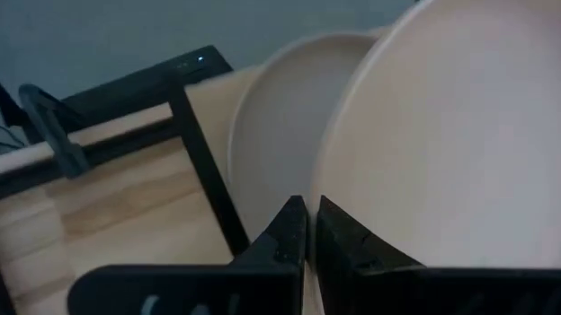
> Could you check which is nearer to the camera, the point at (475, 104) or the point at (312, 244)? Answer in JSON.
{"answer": "point at (312, 244)"}
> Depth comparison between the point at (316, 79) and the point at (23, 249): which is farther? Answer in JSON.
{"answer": "point at (23, 249)"}
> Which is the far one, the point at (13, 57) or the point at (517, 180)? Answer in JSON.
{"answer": "point at (13, 57)"}
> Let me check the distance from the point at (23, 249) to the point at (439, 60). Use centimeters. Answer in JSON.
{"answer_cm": 37.0}
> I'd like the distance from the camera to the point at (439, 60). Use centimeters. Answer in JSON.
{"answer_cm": 11.9}
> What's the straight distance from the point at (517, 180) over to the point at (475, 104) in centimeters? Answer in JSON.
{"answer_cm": 4.9}
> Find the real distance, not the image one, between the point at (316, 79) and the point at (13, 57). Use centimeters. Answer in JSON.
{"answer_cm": 134.9}
